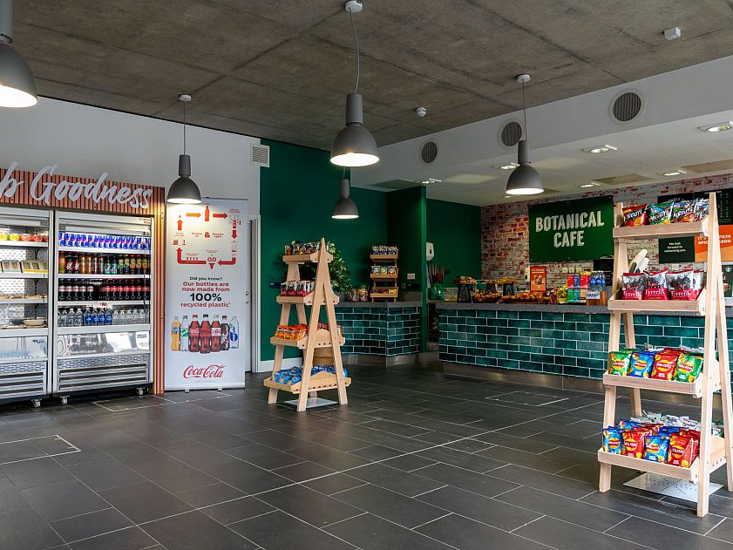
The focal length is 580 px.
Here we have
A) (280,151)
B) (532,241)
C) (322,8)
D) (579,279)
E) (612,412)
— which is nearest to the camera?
(612,412)

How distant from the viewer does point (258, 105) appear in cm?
698

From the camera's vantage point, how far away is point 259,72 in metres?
5.96

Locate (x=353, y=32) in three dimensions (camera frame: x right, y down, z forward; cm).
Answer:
(-11, -208, 498)

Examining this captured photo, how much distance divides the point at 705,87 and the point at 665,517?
451 centimetres

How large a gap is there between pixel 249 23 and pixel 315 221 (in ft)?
15.0

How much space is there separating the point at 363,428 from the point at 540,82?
4.11m

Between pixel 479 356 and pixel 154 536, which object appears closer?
pixel 154 536

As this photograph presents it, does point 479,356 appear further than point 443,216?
No

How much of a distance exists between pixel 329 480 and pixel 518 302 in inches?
175

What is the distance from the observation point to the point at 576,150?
712cm

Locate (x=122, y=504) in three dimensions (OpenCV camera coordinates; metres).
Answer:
(-1.35, 1.27, 3.22)

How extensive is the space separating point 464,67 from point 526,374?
3.70 m

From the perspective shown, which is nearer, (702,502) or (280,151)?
(702,502)

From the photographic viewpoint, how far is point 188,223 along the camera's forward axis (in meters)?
6.95

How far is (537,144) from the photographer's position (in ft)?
23.3

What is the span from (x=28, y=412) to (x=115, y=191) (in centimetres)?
247

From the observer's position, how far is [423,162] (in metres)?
8.58

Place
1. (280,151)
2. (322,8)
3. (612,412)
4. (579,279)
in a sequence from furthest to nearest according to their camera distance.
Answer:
(280,151) > (579,279) > (322,8) > (612,412)

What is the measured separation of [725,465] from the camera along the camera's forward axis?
153 inches

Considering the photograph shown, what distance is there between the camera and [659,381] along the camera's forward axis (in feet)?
10.5

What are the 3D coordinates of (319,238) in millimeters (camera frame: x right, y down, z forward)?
(-749, -583, 9244)

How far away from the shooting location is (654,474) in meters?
3.69
